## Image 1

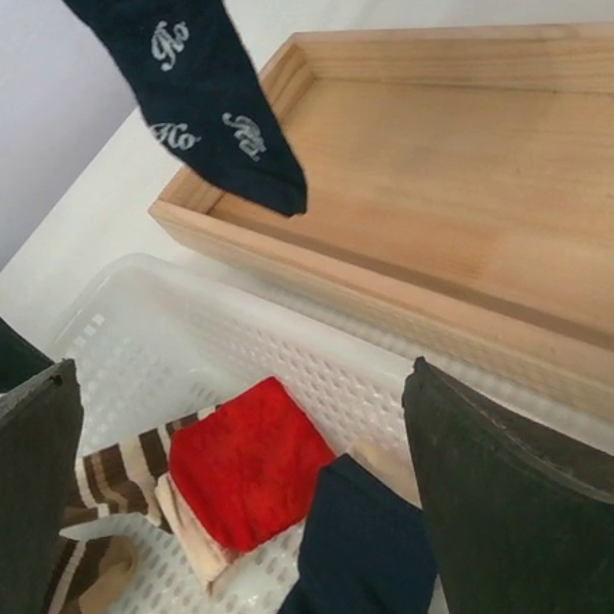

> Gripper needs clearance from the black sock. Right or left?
Right.
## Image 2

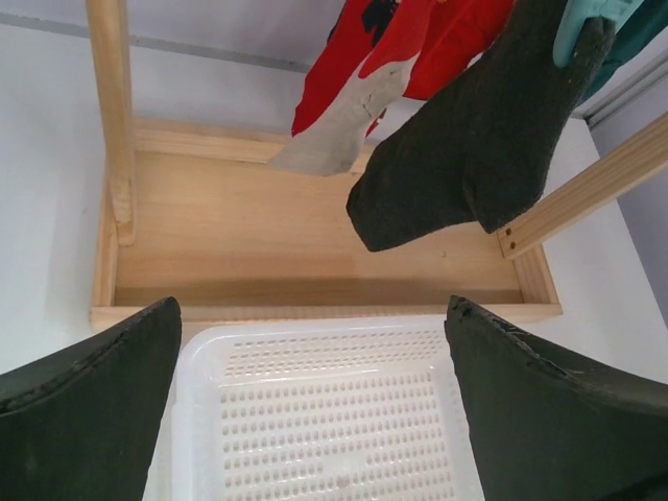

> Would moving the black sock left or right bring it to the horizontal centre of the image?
Left.
